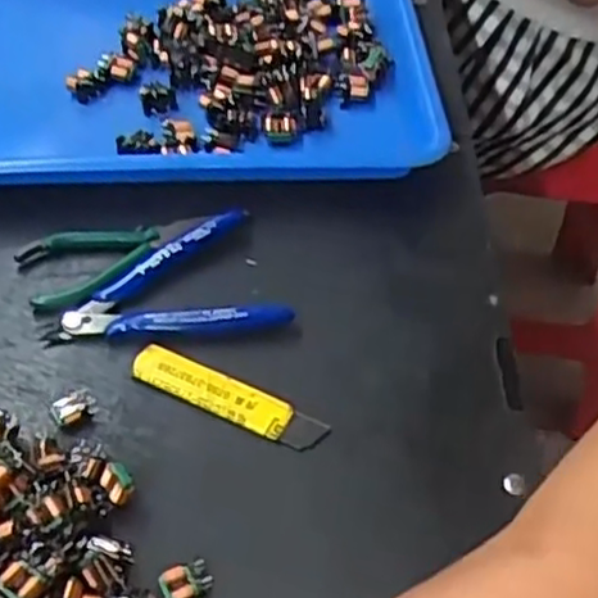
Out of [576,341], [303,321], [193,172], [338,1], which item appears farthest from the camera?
[576,341]

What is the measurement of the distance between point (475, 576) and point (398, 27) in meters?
0.401

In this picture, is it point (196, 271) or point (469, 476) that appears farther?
point (196, 271)

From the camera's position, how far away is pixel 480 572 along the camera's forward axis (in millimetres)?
259

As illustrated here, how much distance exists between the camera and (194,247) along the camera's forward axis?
448 millimetres

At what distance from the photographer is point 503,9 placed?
2.583 ft

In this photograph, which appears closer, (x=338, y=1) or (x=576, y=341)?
(x=338, y=1)

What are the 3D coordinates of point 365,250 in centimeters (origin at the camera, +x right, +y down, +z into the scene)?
(3.6, -2.6, 47.0)

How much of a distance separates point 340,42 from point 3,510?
0.372 metres

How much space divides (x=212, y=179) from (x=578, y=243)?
1014 millimetres

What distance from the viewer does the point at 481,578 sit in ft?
0.843

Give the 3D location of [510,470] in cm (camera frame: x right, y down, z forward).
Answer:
(9.4, 7.6, 38.0)

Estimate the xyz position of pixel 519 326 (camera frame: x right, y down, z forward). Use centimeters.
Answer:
(27.7, 3.5, 109.2)

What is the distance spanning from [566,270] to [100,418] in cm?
115.9

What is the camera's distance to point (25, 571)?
29.8 cm

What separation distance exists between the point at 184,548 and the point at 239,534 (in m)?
0.024

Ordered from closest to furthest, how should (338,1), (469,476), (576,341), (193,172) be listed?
(469,476) → (193,172) → (338,1) → (576,341)

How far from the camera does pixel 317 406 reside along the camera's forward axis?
1.312ft

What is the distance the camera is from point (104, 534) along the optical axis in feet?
1.146

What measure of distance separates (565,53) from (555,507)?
60.2cm

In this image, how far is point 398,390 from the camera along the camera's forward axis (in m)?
0.413

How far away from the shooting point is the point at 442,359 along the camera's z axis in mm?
422
